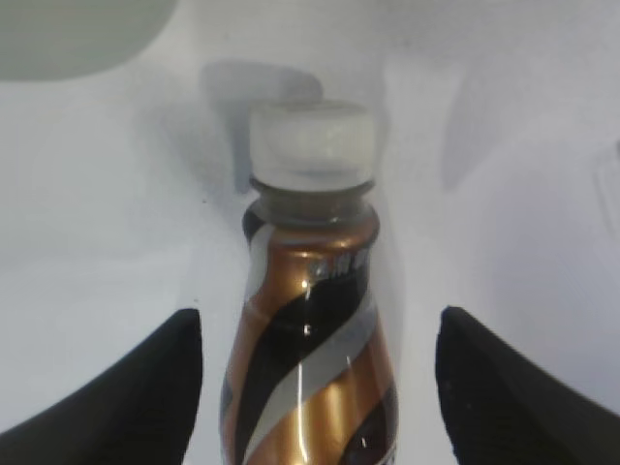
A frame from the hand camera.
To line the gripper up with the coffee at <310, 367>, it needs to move two millimetres left.
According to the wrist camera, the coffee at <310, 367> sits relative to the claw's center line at five millimetres down.
